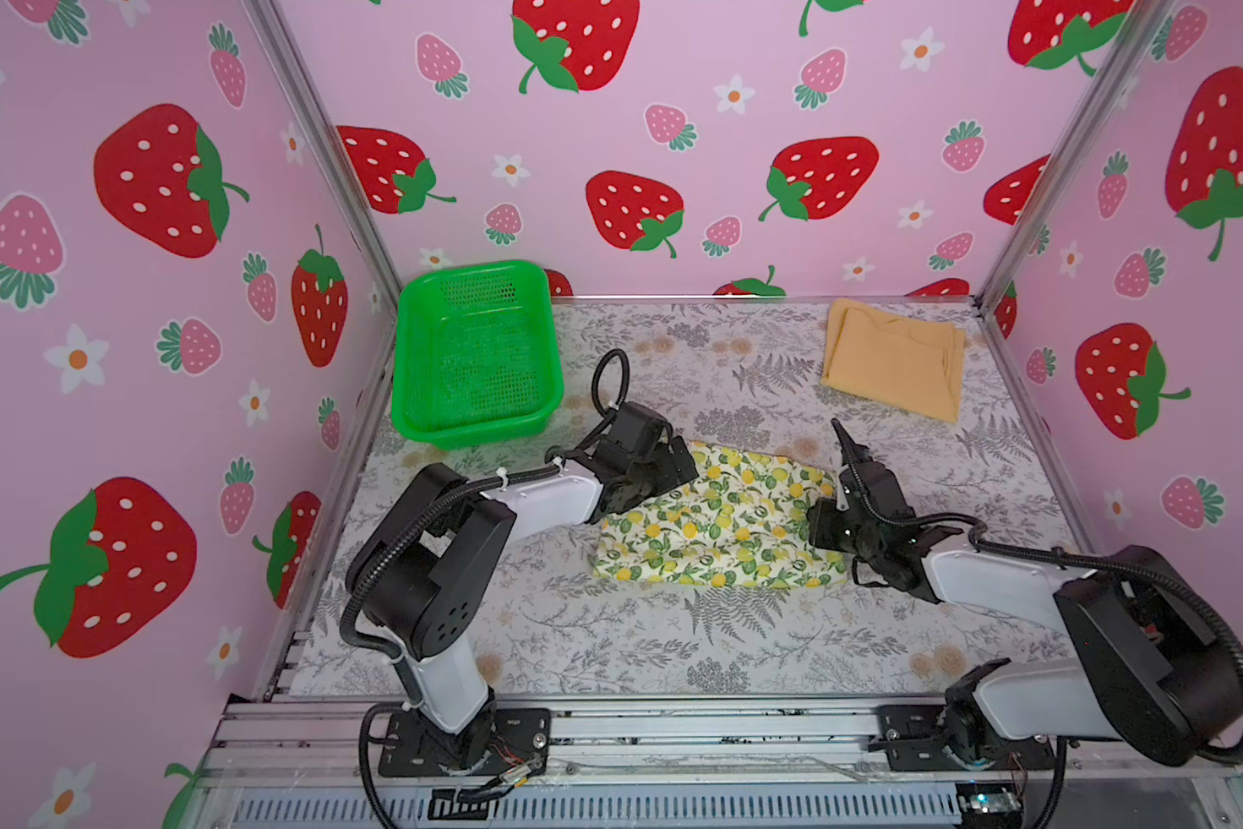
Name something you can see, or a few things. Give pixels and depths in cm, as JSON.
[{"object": "tan yellow skirt", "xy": [917, 365], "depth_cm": 112.0}]
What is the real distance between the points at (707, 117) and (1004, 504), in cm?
76.6
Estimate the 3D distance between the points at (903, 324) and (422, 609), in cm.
101.3
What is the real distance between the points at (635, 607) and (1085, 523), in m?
0.734
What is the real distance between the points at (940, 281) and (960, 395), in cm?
28.3
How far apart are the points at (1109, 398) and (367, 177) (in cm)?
124.8
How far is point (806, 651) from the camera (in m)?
0.827
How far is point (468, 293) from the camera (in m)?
1.186
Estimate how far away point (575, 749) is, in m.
0.758
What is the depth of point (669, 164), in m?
1.045
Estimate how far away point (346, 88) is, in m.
0.942
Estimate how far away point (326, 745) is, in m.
0.763
